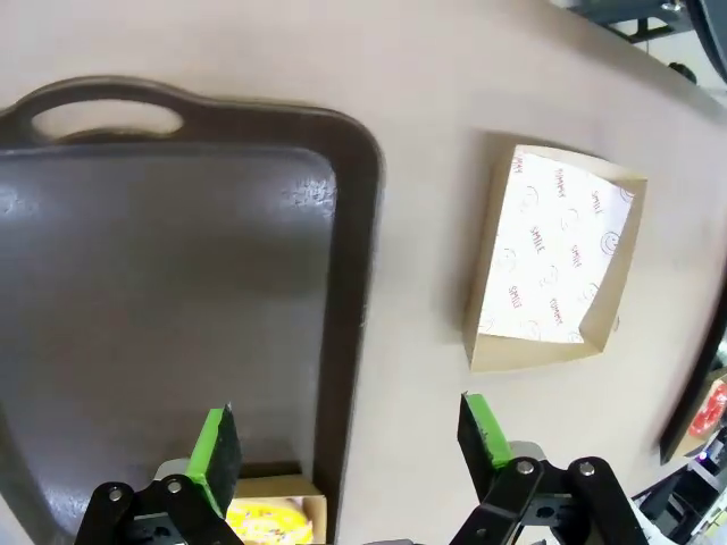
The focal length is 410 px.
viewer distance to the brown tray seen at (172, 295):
213 mm.
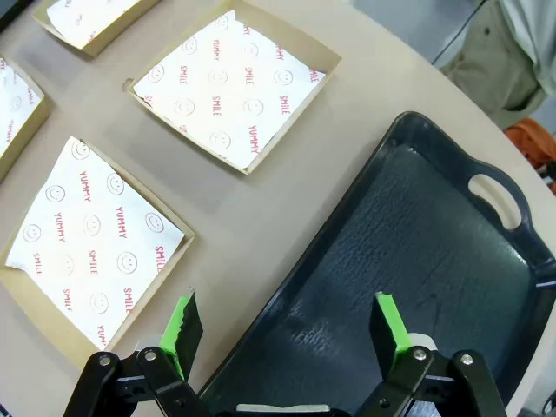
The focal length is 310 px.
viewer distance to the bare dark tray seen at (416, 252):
262 mm.
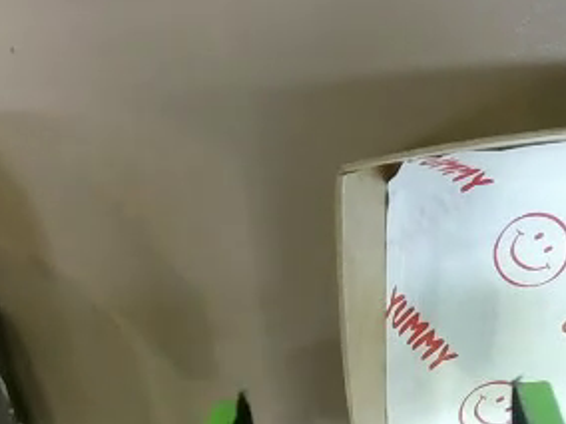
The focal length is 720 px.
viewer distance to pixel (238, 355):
166 mm.
